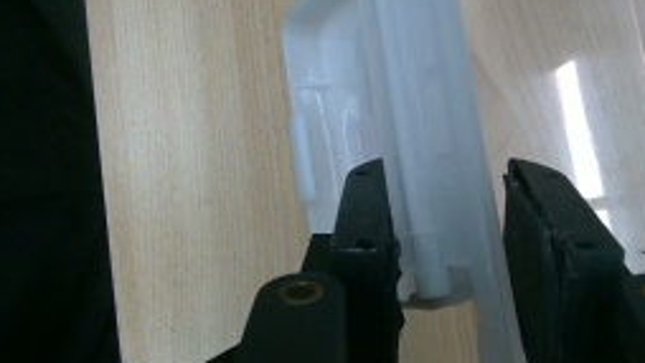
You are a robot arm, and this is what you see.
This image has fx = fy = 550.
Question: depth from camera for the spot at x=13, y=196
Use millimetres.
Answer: 225 millimeters

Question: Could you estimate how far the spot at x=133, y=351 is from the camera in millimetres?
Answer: 190 millimeters

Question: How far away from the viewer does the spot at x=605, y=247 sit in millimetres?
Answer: 66 millimeters

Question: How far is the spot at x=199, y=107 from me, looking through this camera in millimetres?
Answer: 193 millimeters

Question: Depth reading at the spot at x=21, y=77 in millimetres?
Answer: 251 millimeters

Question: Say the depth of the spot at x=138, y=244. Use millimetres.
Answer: 193 millimeters

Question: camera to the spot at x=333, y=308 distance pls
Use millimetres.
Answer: 66 millimeters

